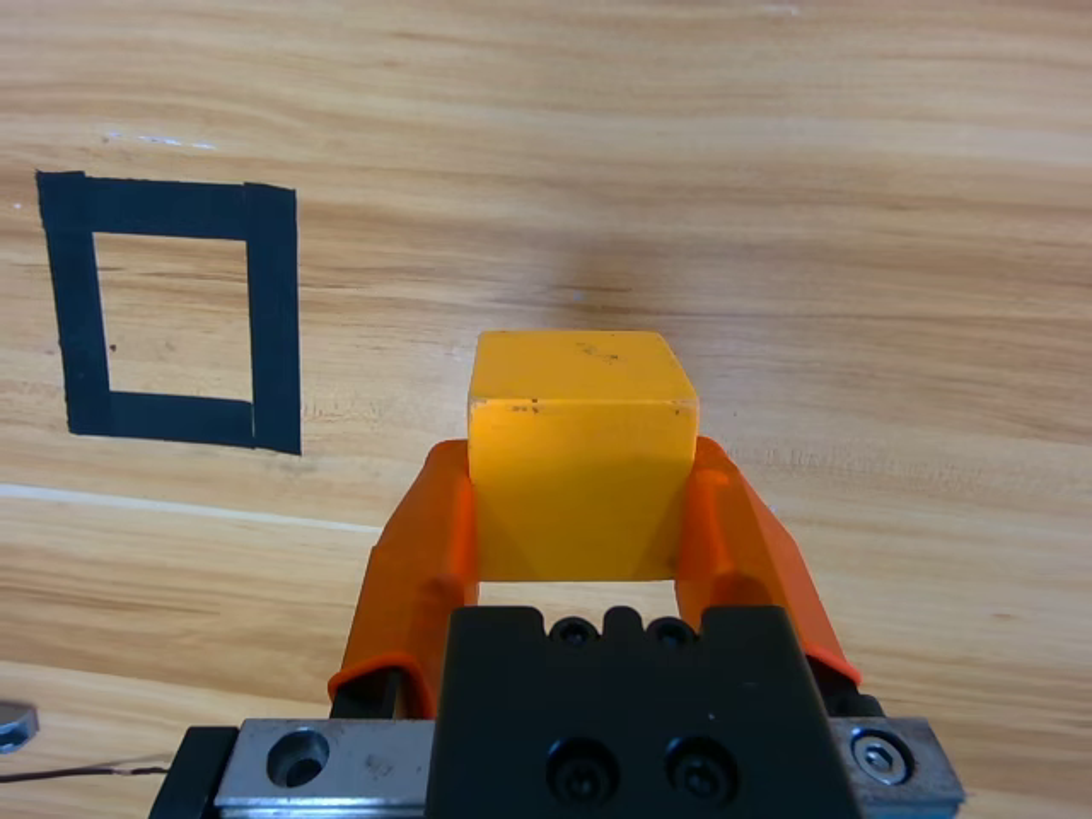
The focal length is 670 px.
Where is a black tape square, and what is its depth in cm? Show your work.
Pixel: (81, 205)
Endpoints: (167, 182), (172, 438)
Span in the image = √((172 - 167)² + (438 - 182)²) = 256 px
Real span ≈ 10.0 cm
Distance = focal length × real span / span in the image = 670 × 10.0 / 256 = 26.2 cm
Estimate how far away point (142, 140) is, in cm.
24.2
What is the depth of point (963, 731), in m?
0.274
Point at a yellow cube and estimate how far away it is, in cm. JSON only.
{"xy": [582, 417], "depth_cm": 12.0}
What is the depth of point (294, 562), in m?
0.284
